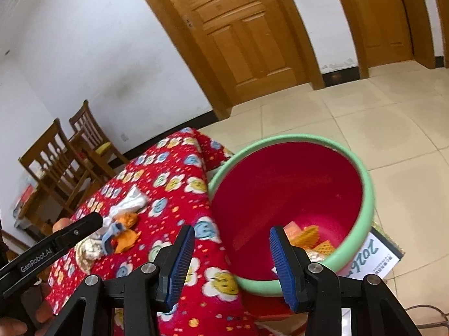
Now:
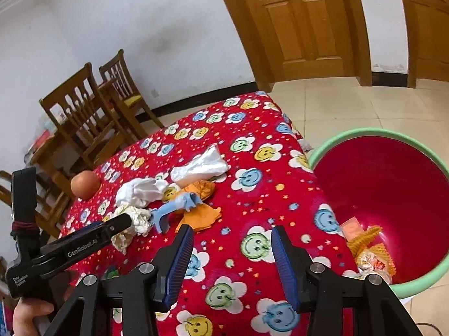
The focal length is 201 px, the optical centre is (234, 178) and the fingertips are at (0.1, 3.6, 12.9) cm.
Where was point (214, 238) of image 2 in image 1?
[136, 253]
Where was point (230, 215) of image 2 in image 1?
[145, 235]
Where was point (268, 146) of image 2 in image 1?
[175, 178]
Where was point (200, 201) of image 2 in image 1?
[124, 228]
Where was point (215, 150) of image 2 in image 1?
[136, 189]
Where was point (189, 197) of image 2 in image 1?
[115, 226]
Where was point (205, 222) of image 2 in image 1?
[130, 242]
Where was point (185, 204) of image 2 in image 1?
[113, 231]
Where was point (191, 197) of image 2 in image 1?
[116, 226]
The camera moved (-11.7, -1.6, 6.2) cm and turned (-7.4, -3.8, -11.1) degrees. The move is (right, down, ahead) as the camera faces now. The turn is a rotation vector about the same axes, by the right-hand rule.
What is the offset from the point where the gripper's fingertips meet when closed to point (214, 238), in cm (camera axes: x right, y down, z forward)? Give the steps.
Match in image 1: (136, 253)
Lens distortion: too large to triangulate
Estimated depth ≈ 20.2 cm
Right of the camera ≈ -2.0 cm
Down from the camera ≈ 6.3 cm
From the fingertips = (right, down, depth) - fingertips = (-2.0, 6.3, 20.2) - (0.1, 3.6, 12.9) = (-2.1, 2.7, 7.3) cm
Between the fingers? no
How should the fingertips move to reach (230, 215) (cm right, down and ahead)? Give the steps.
Match in image 1: (145, 235)
Lens distortion: too large to triangulate
Estimated depth ≈ 21.5 cm
Right of the camera = (x - centre x) · depth / focal length = (230 - 234) · 21.5 / 201 = -0.4 cm
Down from the camera = (y - centre y) · depth / focal length = (215 - 178) · 21.5 / 201 = 4.0 cm
From the fingertips = (right, down, depth) - fingertips = (-0.4, 4.0, 21.5) - (0.1, 3.6, 12.9) = (-0.5, 0.4, 8.6) cm
Between the fingers? no
